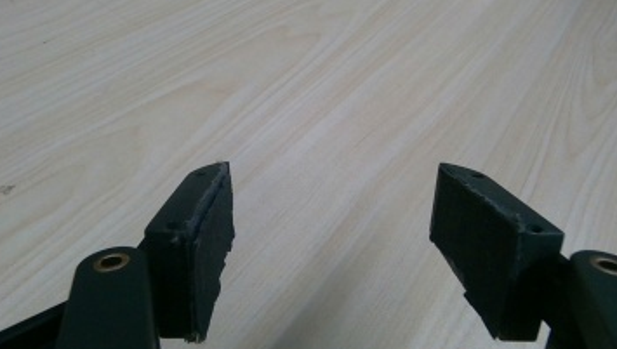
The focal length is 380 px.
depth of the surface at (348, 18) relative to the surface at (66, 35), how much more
roughly 1.8 inches
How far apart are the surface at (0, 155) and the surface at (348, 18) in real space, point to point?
roughly 8.7 inches
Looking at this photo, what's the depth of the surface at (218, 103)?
roughly 7.9 inches
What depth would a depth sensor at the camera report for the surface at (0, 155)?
roughly 6.6 inches
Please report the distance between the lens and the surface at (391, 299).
roughly 6.0 inches
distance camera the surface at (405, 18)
roughly 10.8 inches
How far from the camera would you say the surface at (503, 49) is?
roughly 10.5 inches
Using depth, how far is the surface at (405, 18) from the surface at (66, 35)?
roughly 8.9 inches
